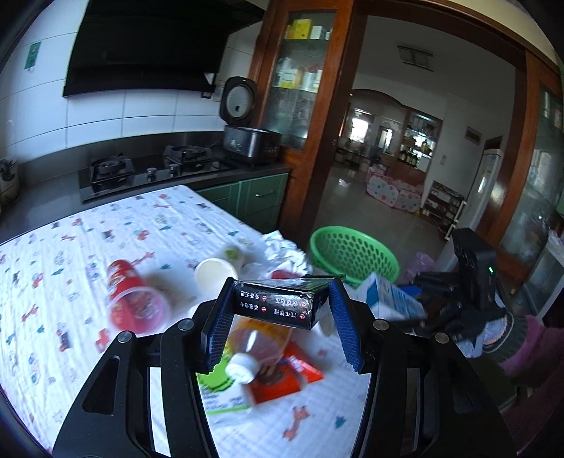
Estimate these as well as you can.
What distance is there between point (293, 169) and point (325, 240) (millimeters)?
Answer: About 762 millimeters.
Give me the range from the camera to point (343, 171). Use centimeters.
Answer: About 521.7 centimeters.
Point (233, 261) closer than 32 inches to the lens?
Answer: Yes.
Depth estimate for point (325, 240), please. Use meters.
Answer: About 0.679 meters.
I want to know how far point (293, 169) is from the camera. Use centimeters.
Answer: About 132.4 centimeters.
